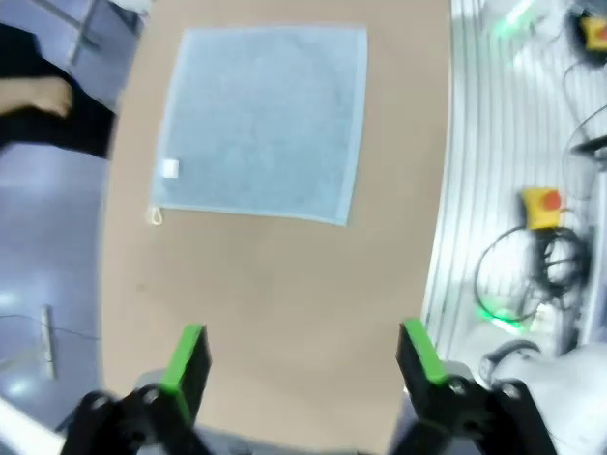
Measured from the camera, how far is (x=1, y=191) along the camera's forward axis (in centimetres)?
171.3

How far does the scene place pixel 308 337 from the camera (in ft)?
1.85

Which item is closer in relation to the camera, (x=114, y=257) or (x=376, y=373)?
(x=376, y=373)

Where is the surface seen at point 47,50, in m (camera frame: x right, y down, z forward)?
(-1.655, -1.160, 1.626)

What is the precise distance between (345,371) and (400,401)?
0.12 m

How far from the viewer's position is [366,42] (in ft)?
1.77

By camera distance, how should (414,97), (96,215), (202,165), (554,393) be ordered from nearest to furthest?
(554,393)
(414,97)
(202,165)
(96,215)

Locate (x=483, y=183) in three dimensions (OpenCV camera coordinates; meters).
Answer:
(0.371, -0.093, 0.654)

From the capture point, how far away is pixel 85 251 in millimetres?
1614

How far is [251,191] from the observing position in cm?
56.9

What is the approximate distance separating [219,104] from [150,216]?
9.26 inches

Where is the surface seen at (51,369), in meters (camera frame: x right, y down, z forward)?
(-1.582, 0.882, 1.665)

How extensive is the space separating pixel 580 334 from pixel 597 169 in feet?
1.26

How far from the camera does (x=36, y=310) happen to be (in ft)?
5.55

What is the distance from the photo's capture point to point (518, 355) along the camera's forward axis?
47.7 centimetres

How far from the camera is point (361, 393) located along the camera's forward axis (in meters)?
0.56

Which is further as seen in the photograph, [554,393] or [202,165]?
[202,165]

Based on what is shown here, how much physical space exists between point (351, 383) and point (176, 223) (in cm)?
41.1

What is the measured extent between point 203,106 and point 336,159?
0.829 ft

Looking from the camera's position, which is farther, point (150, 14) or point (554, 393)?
point (150, 14)

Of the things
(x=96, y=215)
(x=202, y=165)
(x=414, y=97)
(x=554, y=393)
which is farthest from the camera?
(x=96, y=215)

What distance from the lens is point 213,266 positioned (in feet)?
1.91
